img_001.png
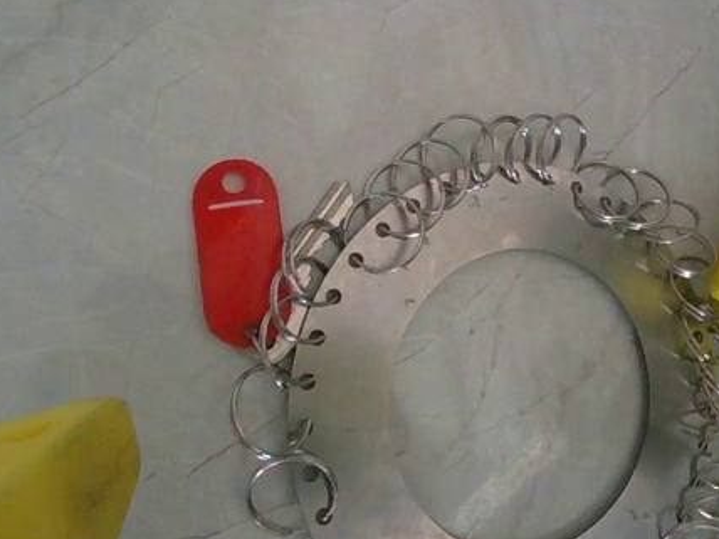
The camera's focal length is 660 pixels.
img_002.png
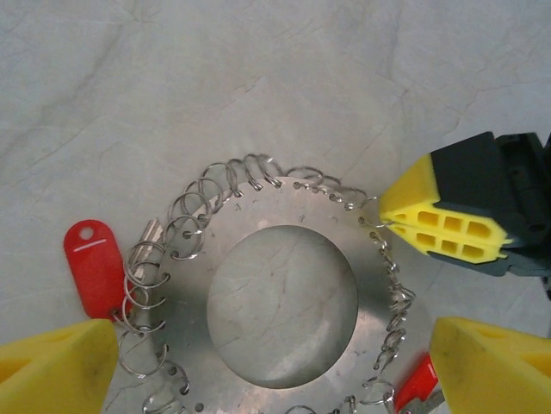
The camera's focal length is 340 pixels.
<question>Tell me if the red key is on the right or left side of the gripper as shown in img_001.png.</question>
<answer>Left.</answer>
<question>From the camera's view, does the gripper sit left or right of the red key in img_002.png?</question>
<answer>Right.</answer>
